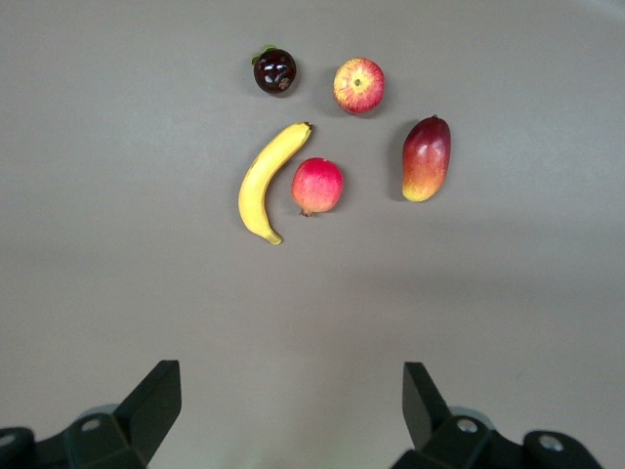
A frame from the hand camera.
the banana alignment move from the gripper's centerline:
1.0 in left and 6.8 in up
the red-and-yellow mango-like fruit at (428,141) alignment move from the gripper's centerline:
6.5 in right and 6.5 in up
the apple at (358,78) alignment move from the gripper's centerline:
2.6 in right and 9.6 in up
TCP advance needed to reach the red-and-yellow mango-like fruit at (428,141):
14.7 in
gripper advance to level with the banana:
15.9 in
TCP advance needed to reach the apple at (358,78):
14.0 in
